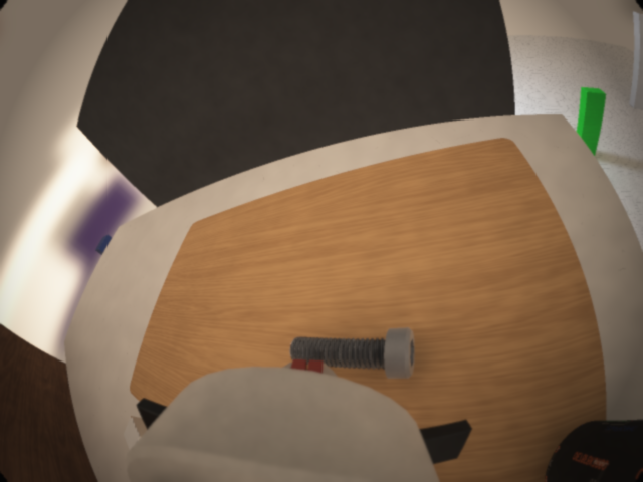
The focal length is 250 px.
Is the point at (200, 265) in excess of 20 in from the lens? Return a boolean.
False
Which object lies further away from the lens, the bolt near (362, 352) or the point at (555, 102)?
I think the point at (555, 102).
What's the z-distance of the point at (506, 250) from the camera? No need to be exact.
Looks like 6 in.
